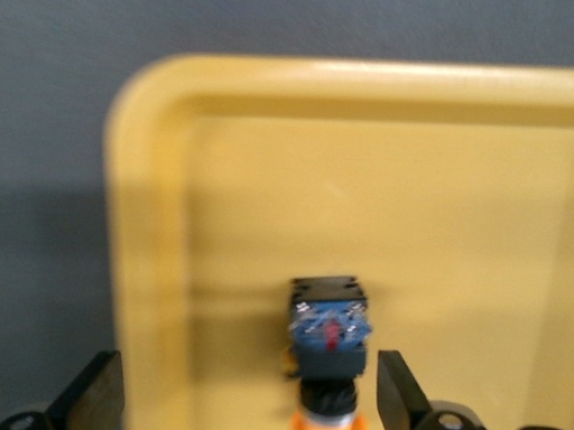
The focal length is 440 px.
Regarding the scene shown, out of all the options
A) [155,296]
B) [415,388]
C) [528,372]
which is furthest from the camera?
[528,372]

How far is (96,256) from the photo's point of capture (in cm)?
21.4

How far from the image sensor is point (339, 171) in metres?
0.208

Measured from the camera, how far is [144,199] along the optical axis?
0.177 meters

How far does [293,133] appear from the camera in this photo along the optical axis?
0.662ft

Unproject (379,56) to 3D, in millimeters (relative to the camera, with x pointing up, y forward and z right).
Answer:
(73, 201, 42)

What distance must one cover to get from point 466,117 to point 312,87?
7.6 cm

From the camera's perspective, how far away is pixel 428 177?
21.2 centimetres

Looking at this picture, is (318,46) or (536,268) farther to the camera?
(536,268)

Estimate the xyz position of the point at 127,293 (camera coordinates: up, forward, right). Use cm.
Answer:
(-3.5, 18.7, -7.0)

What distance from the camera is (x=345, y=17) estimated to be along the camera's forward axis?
0.641 ft

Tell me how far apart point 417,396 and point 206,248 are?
0.123 m

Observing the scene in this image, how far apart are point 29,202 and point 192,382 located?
12.3cm

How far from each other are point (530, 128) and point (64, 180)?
22.5 cm

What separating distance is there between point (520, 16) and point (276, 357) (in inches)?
8.01

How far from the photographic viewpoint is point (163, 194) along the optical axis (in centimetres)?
18.5

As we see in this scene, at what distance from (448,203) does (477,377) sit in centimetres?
10.1

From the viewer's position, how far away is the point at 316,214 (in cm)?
21.2

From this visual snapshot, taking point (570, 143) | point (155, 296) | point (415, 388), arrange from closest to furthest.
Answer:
point (415, 388) → point (155, 296) → point (570, 143)

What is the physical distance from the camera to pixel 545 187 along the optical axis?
0.714 feet

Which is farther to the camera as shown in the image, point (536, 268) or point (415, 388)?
point (536, 268)

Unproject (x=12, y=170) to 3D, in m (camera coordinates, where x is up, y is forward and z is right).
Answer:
(0.021, 0.202, -0.132)

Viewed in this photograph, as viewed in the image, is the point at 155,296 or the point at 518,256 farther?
the point at 518,256
